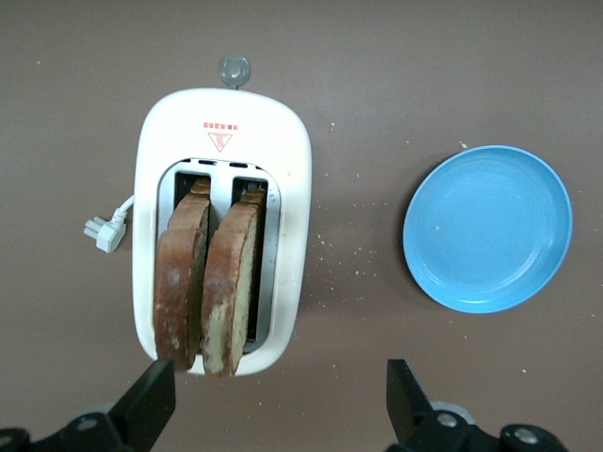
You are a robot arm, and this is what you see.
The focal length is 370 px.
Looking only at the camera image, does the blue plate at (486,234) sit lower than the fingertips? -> No.
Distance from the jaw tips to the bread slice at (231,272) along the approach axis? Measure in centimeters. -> Roughly 4.0cm.
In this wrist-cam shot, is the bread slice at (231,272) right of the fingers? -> No.
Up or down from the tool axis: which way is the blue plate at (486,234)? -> Up.
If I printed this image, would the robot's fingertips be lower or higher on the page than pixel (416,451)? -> Higher.
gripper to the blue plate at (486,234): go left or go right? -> Right.
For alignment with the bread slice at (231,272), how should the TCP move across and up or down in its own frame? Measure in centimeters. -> Left 3.0cm, up 3.6cm.
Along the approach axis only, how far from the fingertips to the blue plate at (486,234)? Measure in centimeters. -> Roughly 27.7cm.
